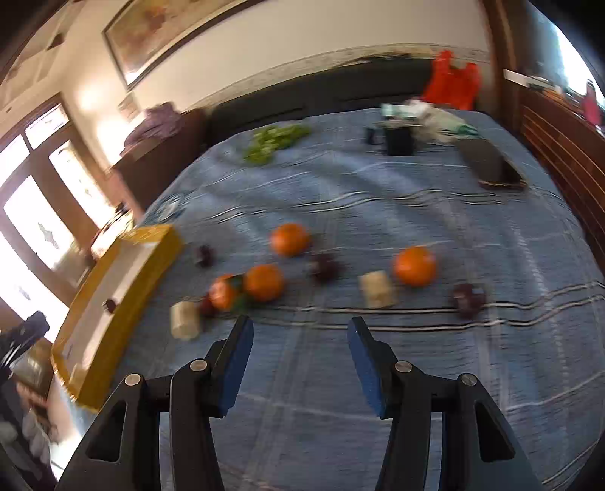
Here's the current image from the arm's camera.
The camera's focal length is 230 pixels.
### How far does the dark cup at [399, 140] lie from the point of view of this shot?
0.298 m

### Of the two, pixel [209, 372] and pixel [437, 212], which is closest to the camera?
pixel [209, 372]

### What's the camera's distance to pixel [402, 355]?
0.147 m

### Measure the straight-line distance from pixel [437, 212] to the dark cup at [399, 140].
0.156 m

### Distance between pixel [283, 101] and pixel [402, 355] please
1.560 m

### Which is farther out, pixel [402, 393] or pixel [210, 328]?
pixel [210, 328]

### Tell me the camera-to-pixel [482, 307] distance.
0.136 m

